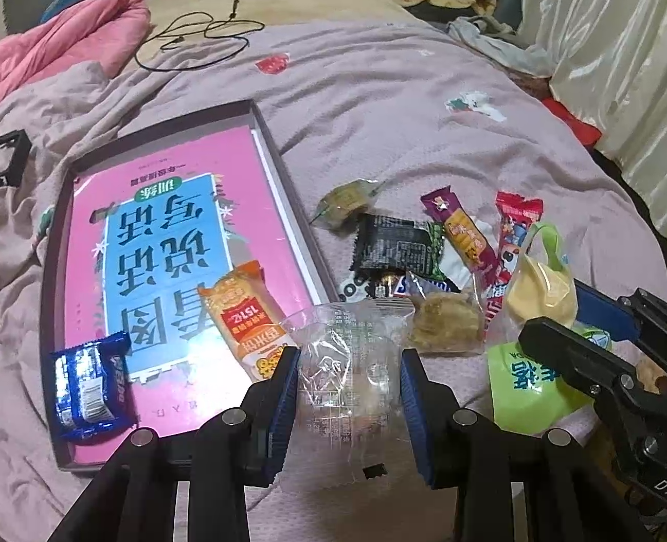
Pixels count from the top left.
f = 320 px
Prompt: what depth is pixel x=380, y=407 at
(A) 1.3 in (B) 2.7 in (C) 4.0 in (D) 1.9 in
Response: C

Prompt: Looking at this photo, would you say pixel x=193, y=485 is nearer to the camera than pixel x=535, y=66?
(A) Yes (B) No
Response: A

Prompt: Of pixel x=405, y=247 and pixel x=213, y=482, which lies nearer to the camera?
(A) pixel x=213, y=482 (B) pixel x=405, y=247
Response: A

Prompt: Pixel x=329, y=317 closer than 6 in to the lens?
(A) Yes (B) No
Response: A

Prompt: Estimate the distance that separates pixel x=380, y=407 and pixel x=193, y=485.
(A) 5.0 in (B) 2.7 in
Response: B

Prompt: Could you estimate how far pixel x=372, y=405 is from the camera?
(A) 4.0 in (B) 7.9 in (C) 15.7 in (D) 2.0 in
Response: A

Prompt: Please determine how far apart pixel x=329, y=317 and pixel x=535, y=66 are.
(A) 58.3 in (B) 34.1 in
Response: A

